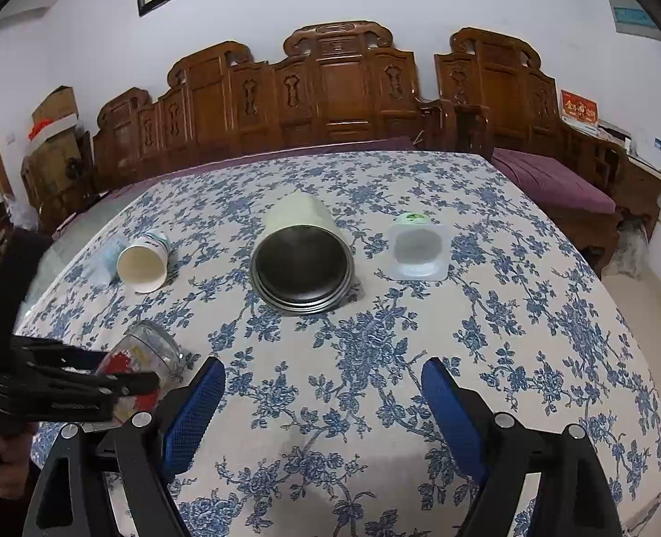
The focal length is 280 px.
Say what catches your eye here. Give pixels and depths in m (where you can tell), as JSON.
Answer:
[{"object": "clear plastic cup", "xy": [104, 258]}, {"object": "blue floral tablecloth", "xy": [371, 345], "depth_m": 0.232}, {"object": "square plastic tub", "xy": [419, 253], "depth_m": 0.275}, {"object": "paper cup", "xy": [144, 265], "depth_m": 0.314}, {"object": "cream metal tumbler", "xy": [302, 262], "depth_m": 0.271}]

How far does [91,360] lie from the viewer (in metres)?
0.17

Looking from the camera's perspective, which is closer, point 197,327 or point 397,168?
point 197,327

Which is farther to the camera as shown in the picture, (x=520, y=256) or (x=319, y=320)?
(x=520, y=256)

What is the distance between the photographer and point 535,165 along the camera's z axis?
86.9 cm

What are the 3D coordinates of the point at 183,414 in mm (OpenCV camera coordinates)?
(-47, 46, 73)

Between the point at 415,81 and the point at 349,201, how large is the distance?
3.530ft

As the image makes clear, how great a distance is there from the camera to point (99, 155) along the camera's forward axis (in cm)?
141.6

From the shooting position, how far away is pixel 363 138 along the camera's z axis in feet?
4.09

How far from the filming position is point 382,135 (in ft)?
4.03

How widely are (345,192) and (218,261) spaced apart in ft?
0.82

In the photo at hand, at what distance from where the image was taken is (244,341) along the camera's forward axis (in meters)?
0.25

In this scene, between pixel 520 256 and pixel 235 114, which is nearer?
pixel 520 256

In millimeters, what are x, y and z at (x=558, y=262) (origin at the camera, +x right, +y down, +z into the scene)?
(304, -14, 286)

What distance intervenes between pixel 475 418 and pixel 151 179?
1.83m

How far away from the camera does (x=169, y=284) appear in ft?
1.09

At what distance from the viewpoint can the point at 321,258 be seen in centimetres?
27.2

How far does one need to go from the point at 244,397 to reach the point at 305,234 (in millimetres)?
149
